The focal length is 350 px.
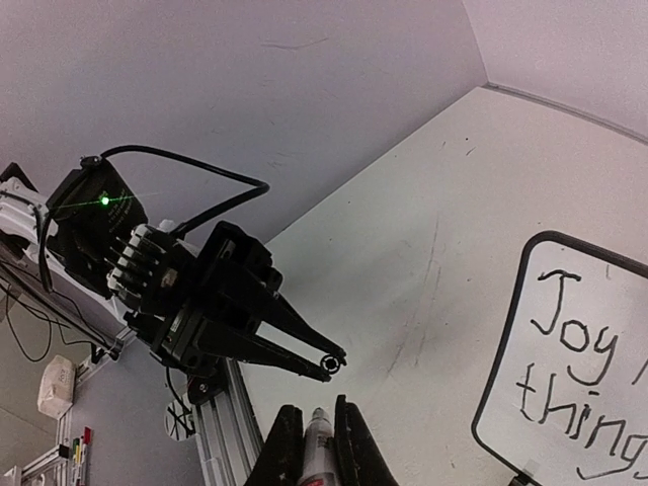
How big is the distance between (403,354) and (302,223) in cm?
34.6

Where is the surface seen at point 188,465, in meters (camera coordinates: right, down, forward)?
(-0.184, 0.322, 0.414)

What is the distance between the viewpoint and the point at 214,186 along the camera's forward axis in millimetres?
602

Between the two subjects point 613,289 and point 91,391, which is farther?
point 91,391

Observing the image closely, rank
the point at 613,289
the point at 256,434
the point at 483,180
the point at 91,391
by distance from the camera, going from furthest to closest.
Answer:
the point at 91,391, the point at 483,180, the point at 256,434, the point at 613,289

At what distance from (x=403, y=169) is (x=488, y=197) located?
0.184 m

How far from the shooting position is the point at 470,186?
1.651 ft

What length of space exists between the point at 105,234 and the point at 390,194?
0.473 metres

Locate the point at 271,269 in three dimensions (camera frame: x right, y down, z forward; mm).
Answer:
(-32, 20, 257)

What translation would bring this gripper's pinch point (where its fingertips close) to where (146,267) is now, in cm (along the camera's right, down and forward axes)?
(-7.1, -4.1, 3.6)

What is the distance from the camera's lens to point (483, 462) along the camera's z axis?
26.5 cm

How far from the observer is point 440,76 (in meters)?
0.651

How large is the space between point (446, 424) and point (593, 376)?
0.184 metres

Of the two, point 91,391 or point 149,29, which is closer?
point 149,29

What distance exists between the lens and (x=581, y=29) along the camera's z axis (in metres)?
0.371

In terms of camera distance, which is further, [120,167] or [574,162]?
[120,167]

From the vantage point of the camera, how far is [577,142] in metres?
0.434

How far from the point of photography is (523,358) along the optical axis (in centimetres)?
21.2

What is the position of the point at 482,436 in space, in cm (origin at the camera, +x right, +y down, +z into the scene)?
(15.2, 17.6, 25.9)

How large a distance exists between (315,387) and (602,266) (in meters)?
0.358

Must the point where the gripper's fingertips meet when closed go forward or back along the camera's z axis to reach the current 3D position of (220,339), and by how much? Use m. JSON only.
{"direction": "forward", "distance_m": 0.102}

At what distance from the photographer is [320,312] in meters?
0.499

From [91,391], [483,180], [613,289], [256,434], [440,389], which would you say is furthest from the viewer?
[91,391]

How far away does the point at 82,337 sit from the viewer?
661 mm

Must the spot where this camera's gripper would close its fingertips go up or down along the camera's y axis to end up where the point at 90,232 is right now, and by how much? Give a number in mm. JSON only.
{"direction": "up", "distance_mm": 59}

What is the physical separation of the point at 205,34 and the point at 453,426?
630 millimetres

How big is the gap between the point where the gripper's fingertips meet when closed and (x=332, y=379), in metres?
0.344
